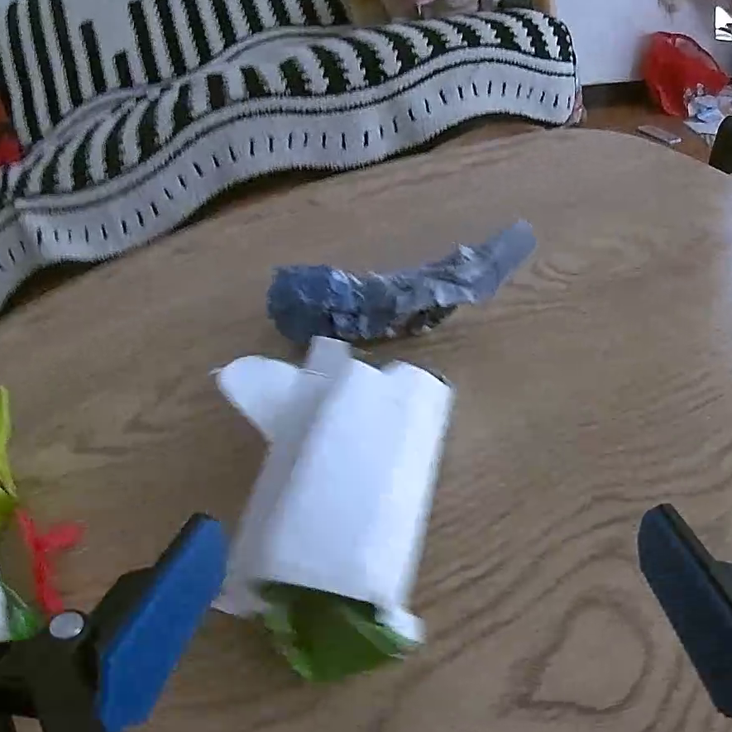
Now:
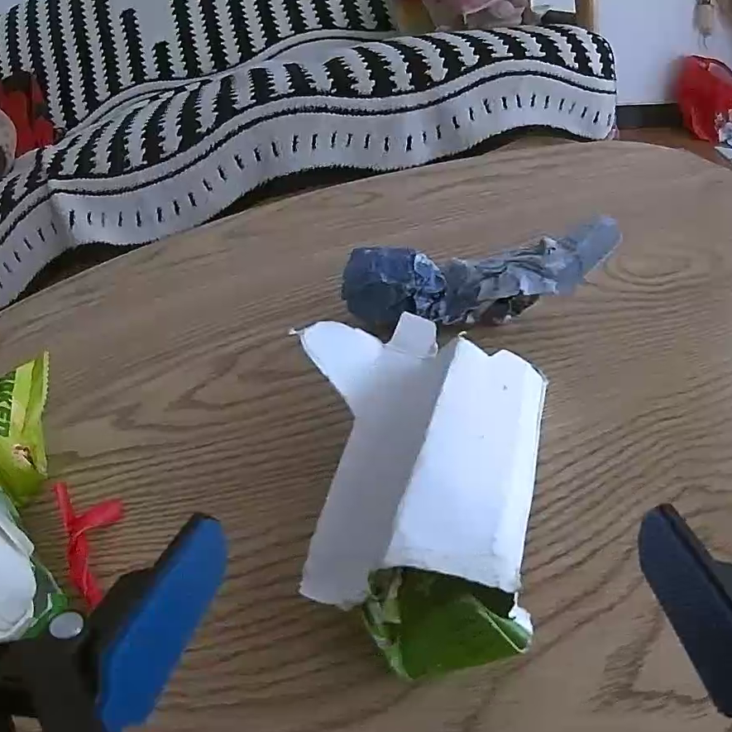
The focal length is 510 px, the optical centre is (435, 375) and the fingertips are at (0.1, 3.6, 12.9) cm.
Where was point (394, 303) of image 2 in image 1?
[313, 323]
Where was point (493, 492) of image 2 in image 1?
[371, 510]
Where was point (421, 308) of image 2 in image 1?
[340, 325]
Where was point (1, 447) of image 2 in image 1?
out of view
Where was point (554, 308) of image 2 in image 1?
[478, 315]
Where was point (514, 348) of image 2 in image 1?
[429, 360]
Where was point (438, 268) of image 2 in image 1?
[356, 284]
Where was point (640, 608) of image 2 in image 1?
[544, 620]
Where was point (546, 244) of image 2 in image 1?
[461, 254]
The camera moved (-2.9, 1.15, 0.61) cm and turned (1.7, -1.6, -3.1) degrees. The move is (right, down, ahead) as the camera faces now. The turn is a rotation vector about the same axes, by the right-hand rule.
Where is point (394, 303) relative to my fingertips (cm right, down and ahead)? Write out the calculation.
Same point in image 1: (313, 323)
Lens distortion: small
With the camera's turn undone = (313, 323) rotated by (-1.7, 1.6, 3.1) degrees = (331, 332)
Disparity in x = 331 - 394 = -63 px
Pixels from centre = 331 - 435 = -104 px
Depth = (focal length * move right - pixels from centre * move ahead) / disparity = (510 * (-2.9) - (-104) * 0.61) / (-63) = (-1479 - (-63.44)) / (-63) = -1415.56 / (-63) = 22.5 cm
Right of the camera = (x - centre x) * depth / focal length = (394 - 435) * 22.5 / 510 = -1.8 cm
Down from the camera = (y - centre y) * depth / focal length = (303 - 375) * 22.5 / 510 = -3.2 cm
Offset = (right, down, depth) - fingertips = (-1.8, -3.2, 22.5) - (0.1, 3.6, 12.9) = (-1.9, -6.8, 9.6) cm
Between the fingers? no
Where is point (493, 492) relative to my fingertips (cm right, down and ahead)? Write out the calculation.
Same point in image 1: (371, 510)
Lens distortion: small
With the camera's turn undone = (371, 510) rotated by (-1.7, 1.6, 3.1) degrees = (377, 523)
Disparity in x = 377 - 493 = -116 px
Pixels from centre = 377 - 435 = -58 px
Depth = (focal length * move right - pixels from centre * move ahead) / disparity = (510 * (-2.9) - (-58) * 0.61) / (-116) = (-1479 - (-35.38)) / (-116) = -1443.62 / (-116) = 12.4 cm
Right of the camera = (x - centre x) * depth / focal length = (493 - 435) * 12.4 / 510 = 1.4 cm
Down from the camera = (y - centre y) * depth / focal length = (492 - 375) * 12.4 / 510 = 2.8 cm
Offset = (right, down, depth) - fingertips = (1.4, 2.8, 12.4) - (0.1, 3.6, 12.9) = (1.3, -0.8, -0.5) cm
Between the fingers? yes
